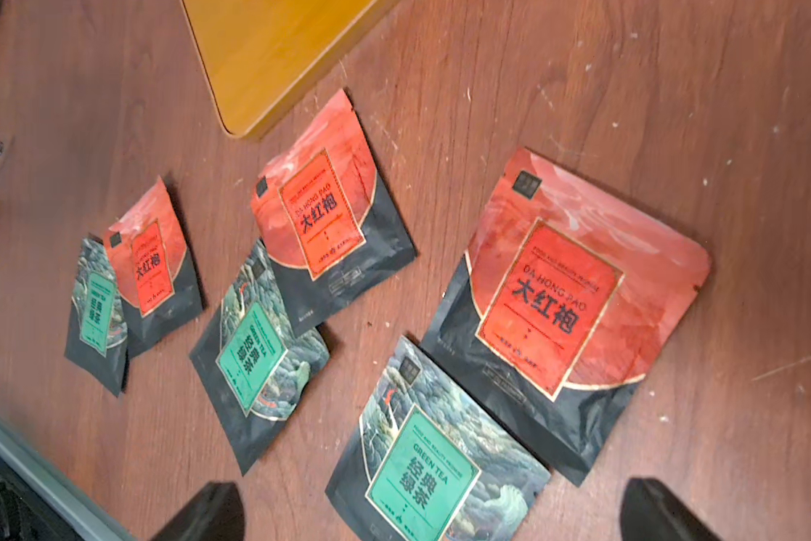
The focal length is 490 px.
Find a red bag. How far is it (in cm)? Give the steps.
Pixel: (566, 296)
Edges: (490, 412), (619, 200)
Apparent span = sqrt((619 - 490)^2 + (412 - 200)^2) = 248 px
Actual span: about 9.2 cm
Depth = focal length * actual span / apparent span = 490 * 9.2 / 248 = 18.2 cm
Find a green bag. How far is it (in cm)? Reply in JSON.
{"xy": [433, 486], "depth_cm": 20.9}
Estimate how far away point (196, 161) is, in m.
0.299
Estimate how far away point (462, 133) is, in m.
0.208
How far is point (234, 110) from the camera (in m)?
0.267
